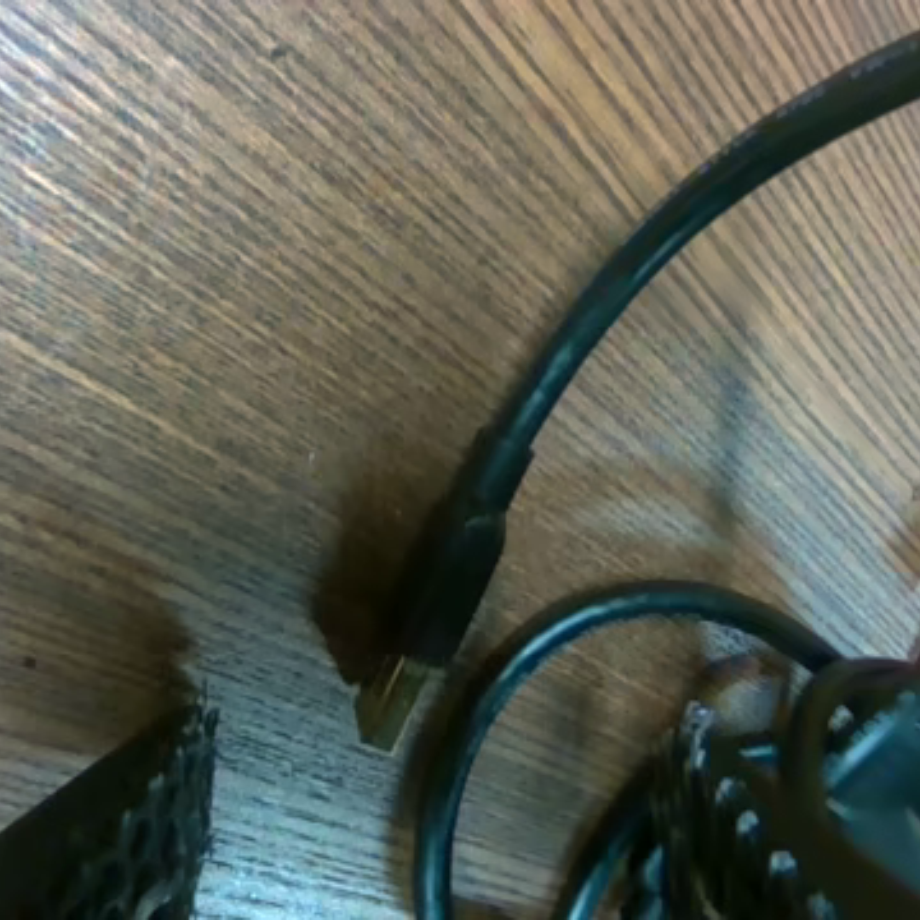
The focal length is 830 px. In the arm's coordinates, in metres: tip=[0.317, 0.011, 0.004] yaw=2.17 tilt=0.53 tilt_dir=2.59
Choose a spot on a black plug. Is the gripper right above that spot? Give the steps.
Black plug: at (453, 558)
Going straight down, the gripper lands at: (382, 691)
Error right in the image ≈ 0.009 m
Error up in the image ≈ 0.018 m
Image right, in the arm's axes = (cos(yaw), sin(yaw)) = (cos(2.17), sin(2.17)) = (-0.564, 0.826)
Image up, in the arm's axes = (-sin(yaw), cos(yaw)) = (-0.826, -0.564)
Move = error right × image right + error up × image up = 0.009 × (-0.564, 0.826) + 0.018 × (-0.826, -0.564) = (-0.020, -0.003) m
New position = tip + move = (0.317, 0.011) + (-0.020, -0.003) = (0.297, 0.008) m
Length of the move = √((-0.020)² + (-0.003)²) = 0.02022 m
Lined up (within 0.02 m)? 0.02022 ≥ 0.02, so no
